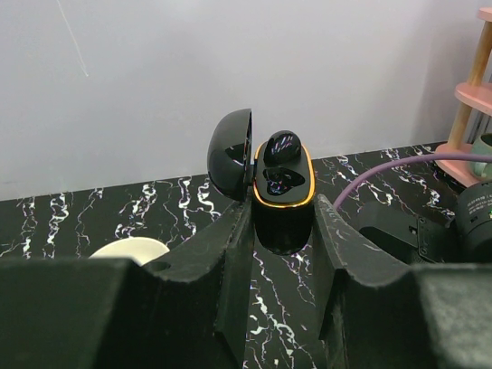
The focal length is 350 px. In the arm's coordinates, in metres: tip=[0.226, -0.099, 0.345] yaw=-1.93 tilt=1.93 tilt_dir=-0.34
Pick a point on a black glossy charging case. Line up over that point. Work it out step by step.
Black glossy charging case: pixel (282, 193)
Spot straight below the gripper: (282, 200)
Offset right in the image ≈ -0.001 m
Offset up in the image ≈ -0.017 m
Image right, in the arm's axes = (cos(yaw), sin(yaw)) = (cos(-1.93), sin(-1.93)) = (-0.352, -0.936)
Image up, in the arm's axes = (-sin(yaw), cos(yaw)) = (0.936, -0.352)
Move = offset right × image right + offset up × image up = -0.001 × (-0.352, -0.936) + (-0.017) × (0.936, -0.352) = (-0.016, 0.007) m
Goal = tip + move = (0.226, -0.099) + (-0.016, 0.007) = (0.210, -0.092) m
Length of the move = √((-0.016)² + 0.007²) = 0.017 m
Lined up before the move (within 0.02 m)? 0.017 < 0.02, so yes
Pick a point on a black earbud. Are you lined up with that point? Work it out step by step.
Black earbud: pixel (284, 145)
Spot straight below the gripper: (282, 200)
Offset right in the image ≈ 0.000 m
Offset up in the image ≈ 0.009 m
Image right, in the arm's axes = (cos(yaw), sin(yaw)) = (cos(-1.93), sin(-1.93)) = (-0.352, -0.936)
Image up, in the arm's axes = (-sin(yaw), cos(yaw)) = (0.936, -0.352)
Move = offset right × image right + offset up × image up = 0.000 × (-0.352, -0.936) + 0.009 × (0.936, -0.352) = (0.008, -0.003) m
Goal = tip + move = (0.226, -0.099) + (0.008, -0.003) = (0.234, -0.102) m
Length of the move = √(0.008² + (-0.003)²) = 0.009 m
Lined up (within 0.02 m)? 0.009 < 0.02, so yes
